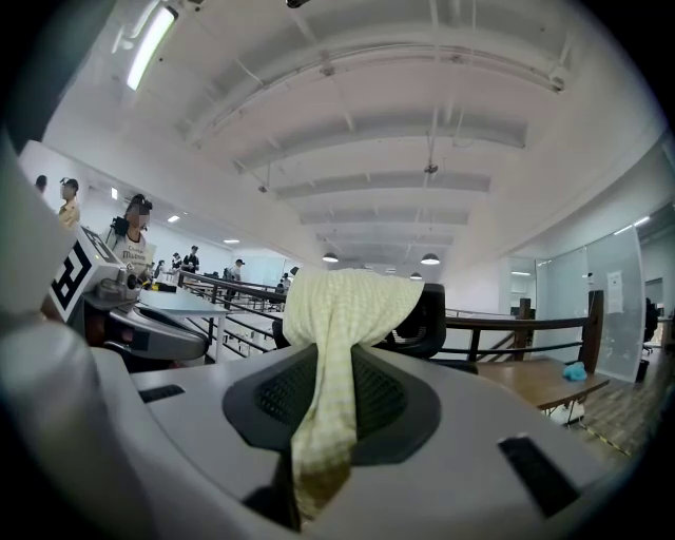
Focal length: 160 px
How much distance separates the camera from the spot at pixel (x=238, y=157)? 2.77 meters
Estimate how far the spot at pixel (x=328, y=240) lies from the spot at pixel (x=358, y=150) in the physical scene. 3.90 meters
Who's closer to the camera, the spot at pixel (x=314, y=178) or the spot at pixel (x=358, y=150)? The spot at pixel (x=358, y=150)
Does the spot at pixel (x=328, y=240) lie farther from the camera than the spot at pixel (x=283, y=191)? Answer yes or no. Yes
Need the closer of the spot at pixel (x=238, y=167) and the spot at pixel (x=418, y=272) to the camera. The spot at pixel (x=238, y=167)
